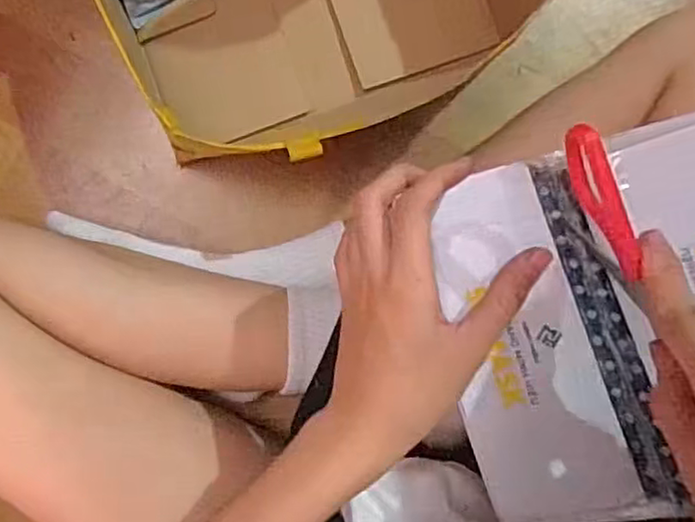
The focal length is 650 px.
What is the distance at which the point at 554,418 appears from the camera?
0.361 metres

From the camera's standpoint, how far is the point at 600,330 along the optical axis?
0.358m

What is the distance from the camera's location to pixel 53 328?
1.353 ft

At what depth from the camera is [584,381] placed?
14.16 inches

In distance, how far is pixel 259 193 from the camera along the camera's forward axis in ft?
1.822

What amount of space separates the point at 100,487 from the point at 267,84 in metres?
0.353

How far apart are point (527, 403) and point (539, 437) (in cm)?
1.7

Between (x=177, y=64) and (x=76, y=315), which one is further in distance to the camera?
(x=177, y=64)

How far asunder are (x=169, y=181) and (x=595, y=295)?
1.119 ft

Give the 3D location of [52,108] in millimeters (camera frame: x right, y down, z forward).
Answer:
(-266, -137, 536)

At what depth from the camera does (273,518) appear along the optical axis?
0.333m

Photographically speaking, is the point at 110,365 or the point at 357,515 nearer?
the point at 357,515

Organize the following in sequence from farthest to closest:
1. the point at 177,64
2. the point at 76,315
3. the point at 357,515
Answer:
the point at 177,64, the point at 76,315, the point at 357,515

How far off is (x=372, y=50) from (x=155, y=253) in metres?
0.250

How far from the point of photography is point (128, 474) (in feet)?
1.492

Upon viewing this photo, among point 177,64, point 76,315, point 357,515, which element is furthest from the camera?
point 177,64

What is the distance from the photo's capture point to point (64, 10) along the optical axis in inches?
20.87

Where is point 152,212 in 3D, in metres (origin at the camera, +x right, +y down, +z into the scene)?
(-0.172, -0.042, 0.541)

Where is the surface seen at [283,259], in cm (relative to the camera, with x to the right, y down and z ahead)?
(-5.6, -0.2, 52.6)

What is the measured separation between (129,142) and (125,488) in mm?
286

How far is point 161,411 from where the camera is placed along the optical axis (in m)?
0.462

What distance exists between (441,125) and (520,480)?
11.82 inches
